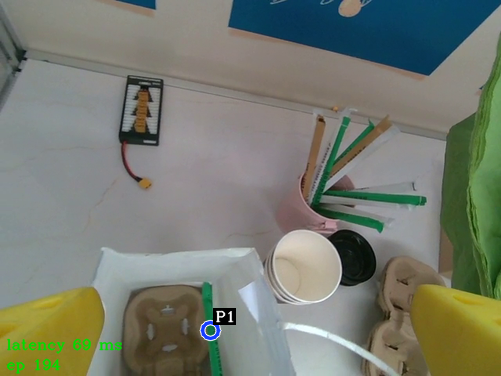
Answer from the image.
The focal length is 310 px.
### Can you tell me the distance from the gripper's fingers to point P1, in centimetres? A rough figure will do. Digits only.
33

